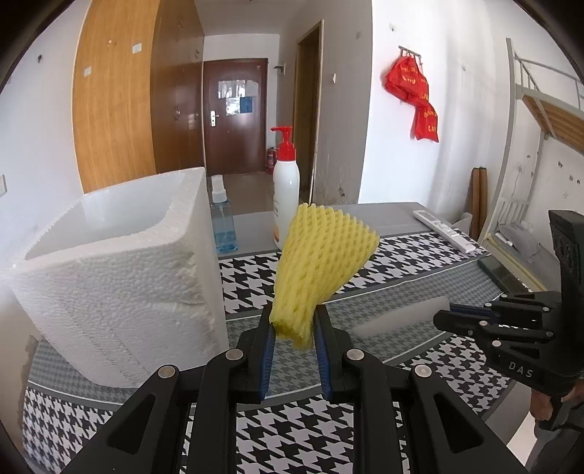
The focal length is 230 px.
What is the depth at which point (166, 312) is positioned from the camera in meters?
0.115

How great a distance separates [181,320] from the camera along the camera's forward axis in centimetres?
12.2

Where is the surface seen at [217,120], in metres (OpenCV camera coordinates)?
(-1.195, -2.093, 2.932)

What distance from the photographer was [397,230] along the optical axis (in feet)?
1.479

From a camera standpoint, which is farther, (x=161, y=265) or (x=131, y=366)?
(x=131, y=366)

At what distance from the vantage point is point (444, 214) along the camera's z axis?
1727 millimetres

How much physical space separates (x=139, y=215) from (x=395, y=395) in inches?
10.49

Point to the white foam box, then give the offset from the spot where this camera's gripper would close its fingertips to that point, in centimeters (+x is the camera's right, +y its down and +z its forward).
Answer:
[120, 270], offset (-8.9, -2.6, -3.9)

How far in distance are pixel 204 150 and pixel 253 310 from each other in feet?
11.846

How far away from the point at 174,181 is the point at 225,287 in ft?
0.511

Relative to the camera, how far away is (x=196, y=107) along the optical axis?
2.275 metres

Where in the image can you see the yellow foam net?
[321, 262]

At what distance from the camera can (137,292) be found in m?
0.101

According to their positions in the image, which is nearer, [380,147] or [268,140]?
[380,147]

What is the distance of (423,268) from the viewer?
34.1cm

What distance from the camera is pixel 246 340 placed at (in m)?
0.090

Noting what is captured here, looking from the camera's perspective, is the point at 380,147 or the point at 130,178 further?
the point at 380,147

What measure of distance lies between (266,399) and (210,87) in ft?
12.563

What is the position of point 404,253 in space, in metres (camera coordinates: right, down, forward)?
(0.202, 0.000, 0.376)
